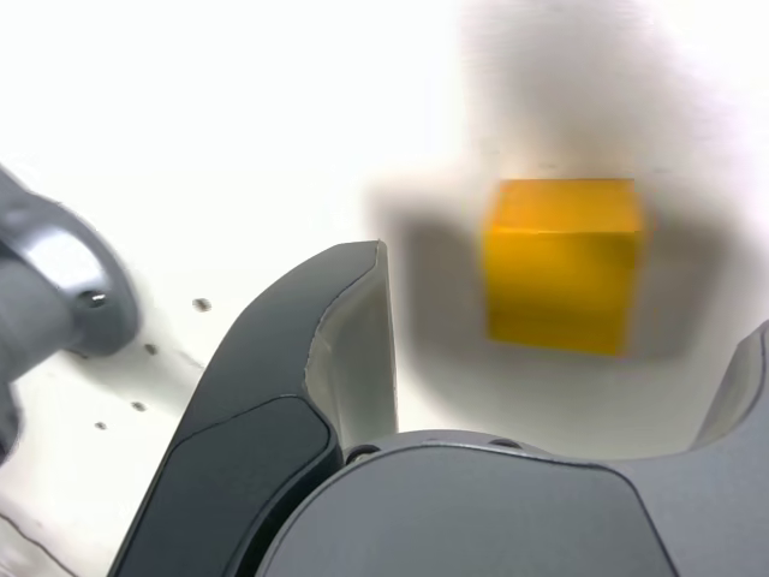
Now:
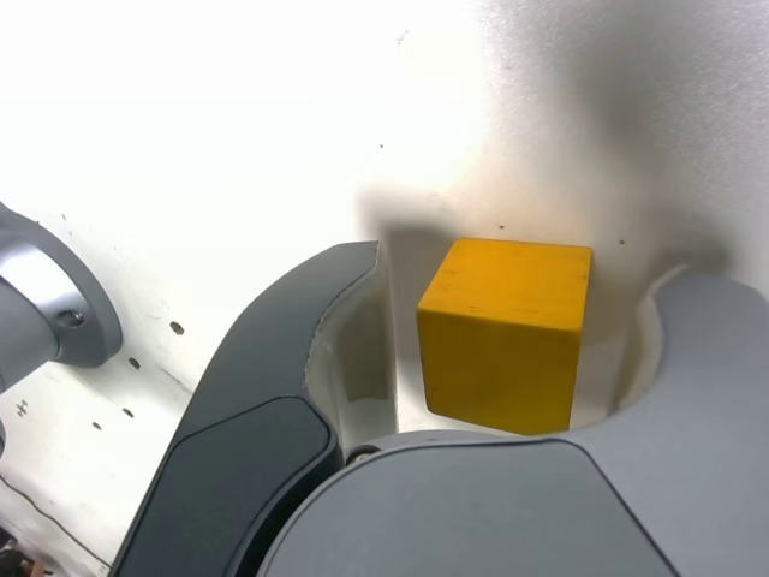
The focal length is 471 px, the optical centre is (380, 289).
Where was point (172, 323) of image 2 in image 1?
[195, 301]
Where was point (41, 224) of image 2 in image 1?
[64, 204]
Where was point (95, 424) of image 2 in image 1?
[99, 425]
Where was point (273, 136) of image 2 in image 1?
[321, 92]
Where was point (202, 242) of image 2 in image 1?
[238, 209]
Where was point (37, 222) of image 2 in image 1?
[60, 203]
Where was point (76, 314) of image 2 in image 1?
[98, 294]
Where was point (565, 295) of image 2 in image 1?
[620, 213]
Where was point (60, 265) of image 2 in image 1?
[83, 244]
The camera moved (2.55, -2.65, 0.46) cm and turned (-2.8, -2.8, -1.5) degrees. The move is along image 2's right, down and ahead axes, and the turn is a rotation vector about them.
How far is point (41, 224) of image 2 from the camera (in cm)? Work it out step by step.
Same point in image 1: (64, 204)
Lens distortion: small
Corrected for the turn = (64, 204) rotated by (2.8, 2.8, 1.5) degrees = (96, 175)
Shift in x = 96 - 41 = 55 px
Pixels from centre = 96 - 380 = -284 px
Depth = (focal length * move right - pixels from centre * move ahead) / shift = (471 * 2.55 - (-284) * 0.46) / 55 = (1201.05 - (-130.64)) / 55 = 1331.69 / 55 = 24.2 cm
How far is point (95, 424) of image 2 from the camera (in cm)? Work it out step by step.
Same point in image 1: (99, 425)
Lens distortion: small
Corrected for the turn = (99, 425) rotated by (2.8, 2.8, 1.5) degrees = (130, 390)
Shift in x = 130 - 95 = 35 px
Pixels from centre = 130 - 380 = -250 px
Depth = (focal length * move right - pixels from centre * move ahead) / shift = (471 * 2.55 - (-250) * 0.46) / 35 = (1201.05 - (-115)) / 35 = 1316.05 / 35 = 37.6 cm
